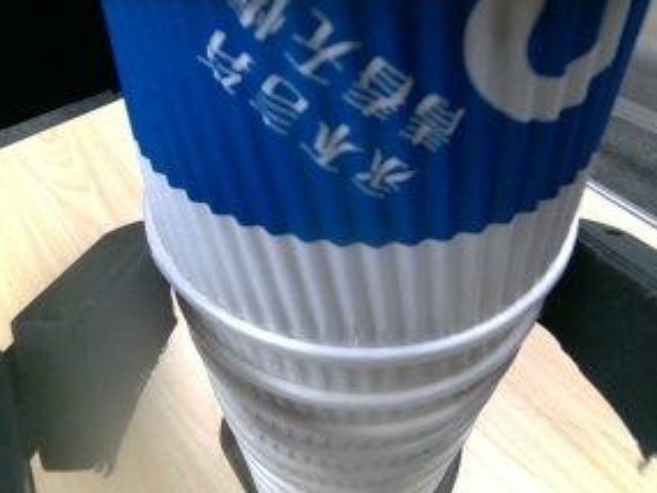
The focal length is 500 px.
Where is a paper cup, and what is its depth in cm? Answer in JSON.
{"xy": [369, 118], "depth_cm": 4.5}
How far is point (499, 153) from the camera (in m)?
0.049
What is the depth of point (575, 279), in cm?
8.7
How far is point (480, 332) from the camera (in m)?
0.066
